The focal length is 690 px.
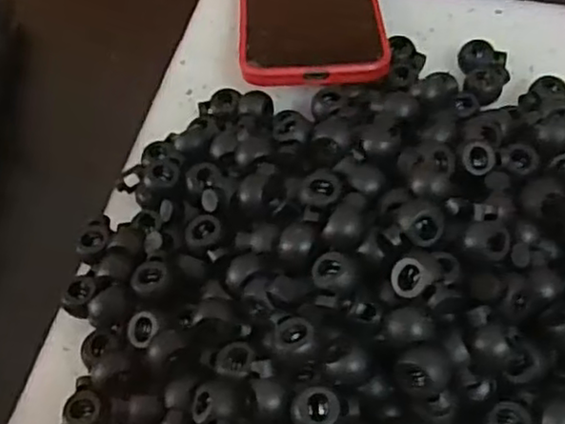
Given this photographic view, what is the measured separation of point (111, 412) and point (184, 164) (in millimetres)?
106

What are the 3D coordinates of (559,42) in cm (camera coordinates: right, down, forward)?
(13.8, -8.4, 34.6)

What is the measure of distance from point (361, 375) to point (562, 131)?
13.5 centimetres

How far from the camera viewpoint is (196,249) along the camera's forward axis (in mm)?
275

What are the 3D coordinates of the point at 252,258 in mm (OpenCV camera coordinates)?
(-12, 18, 266)

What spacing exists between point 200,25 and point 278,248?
0.554 ft

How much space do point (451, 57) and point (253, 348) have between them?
18.6 cm

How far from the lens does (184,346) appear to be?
25.0 cm

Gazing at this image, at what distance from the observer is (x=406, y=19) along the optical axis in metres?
0.364

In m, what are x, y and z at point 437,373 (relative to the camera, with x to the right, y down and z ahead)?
(0.051, 0.053, 0.221)

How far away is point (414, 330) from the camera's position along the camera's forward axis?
0.746 ft

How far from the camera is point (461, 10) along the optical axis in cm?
36.5

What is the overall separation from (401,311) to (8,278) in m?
0.195

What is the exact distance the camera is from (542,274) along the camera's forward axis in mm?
250

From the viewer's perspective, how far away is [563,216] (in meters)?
0.260

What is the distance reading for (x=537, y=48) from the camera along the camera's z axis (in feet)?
1.135

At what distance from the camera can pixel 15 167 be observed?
1.159 feet
